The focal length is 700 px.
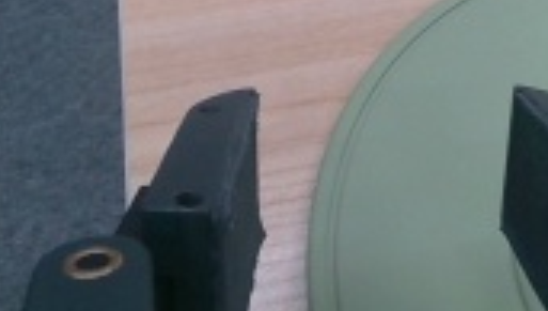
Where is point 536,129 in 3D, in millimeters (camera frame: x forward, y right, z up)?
(90, 35, 3)

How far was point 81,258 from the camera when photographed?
0.07m

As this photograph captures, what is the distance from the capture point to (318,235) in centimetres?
14.4

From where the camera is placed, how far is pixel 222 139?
0.288 feet

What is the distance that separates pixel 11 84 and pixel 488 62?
35.14 inches

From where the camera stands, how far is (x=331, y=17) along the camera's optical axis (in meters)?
0.17

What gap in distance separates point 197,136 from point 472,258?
7.2cm

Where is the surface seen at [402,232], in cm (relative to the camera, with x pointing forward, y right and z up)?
(14.1, 2.6, -1.5)

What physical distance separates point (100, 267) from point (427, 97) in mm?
103

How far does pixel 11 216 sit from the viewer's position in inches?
34.09

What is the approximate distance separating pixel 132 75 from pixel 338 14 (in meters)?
0.05

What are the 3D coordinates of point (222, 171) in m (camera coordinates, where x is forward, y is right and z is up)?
(0.080, -0.006, -0.002)

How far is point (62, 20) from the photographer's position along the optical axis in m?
0.99

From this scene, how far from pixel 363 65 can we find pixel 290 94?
0.063 feet

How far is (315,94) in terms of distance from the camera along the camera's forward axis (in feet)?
0.54

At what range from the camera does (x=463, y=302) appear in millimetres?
133

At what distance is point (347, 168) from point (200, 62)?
0.05 meters

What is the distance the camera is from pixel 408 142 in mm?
151
